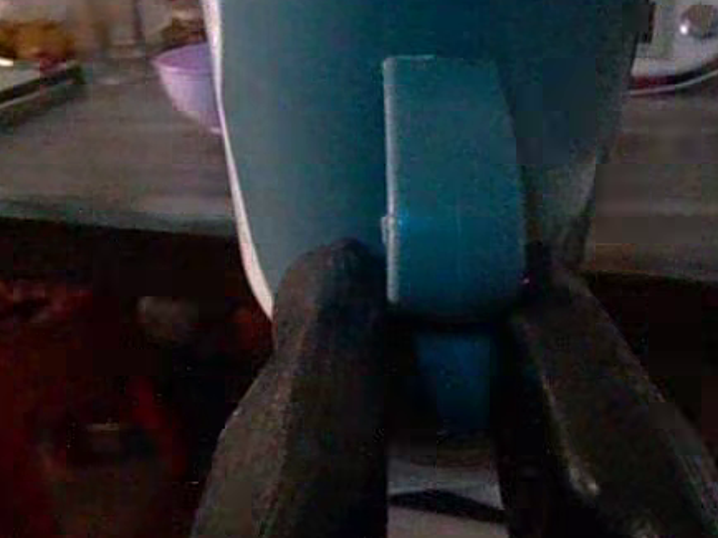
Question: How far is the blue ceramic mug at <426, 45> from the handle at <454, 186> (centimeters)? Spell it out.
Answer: Two centimetres

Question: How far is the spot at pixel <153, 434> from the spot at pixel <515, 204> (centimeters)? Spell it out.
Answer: Ninety-five centimetres

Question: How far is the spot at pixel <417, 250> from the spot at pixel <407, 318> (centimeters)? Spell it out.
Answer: One centimetre

